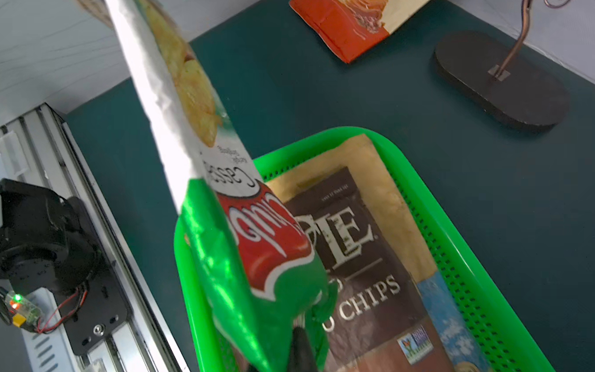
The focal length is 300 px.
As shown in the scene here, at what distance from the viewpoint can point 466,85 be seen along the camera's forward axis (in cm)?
51.0

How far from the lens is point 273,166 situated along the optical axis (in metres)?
0.350

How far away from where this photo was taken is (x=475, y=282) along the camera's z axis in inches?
11.62

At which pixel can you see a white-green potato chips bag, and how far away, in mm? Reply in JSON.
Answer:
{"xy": [172, 101], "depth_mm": 83}

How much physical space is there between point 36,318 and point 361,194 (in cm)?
41.0

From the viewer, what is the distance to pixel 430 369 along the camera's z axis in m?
0.252

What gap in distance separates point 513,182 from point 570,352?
201 mm

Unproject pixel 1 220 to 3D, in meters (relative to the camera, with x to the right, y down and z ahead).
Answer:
(-0.254, 0.028, 0.237)

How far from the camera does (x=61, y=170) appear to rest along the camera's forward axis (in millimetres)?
450

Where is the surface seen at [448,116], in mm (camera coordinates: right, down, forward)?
(244, -106, 504)

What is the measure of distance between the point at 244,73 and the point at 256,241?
51.1cm

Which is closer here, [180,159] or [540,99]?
[180,159]

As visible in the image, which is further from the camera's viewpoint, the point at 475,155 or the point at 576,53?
the point at 576,53

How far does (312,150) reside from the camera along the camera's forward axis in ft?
1.179

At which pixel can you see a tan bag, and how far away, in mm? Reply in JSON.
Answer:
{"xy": [360, 157], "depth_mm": 323}

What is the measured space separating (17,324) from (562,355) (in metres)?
0.632

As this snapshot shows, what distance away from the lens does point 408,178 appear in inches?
13.31

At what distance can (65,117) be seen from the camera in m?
0.497

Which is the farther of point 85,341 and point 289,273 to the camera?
point 85,341
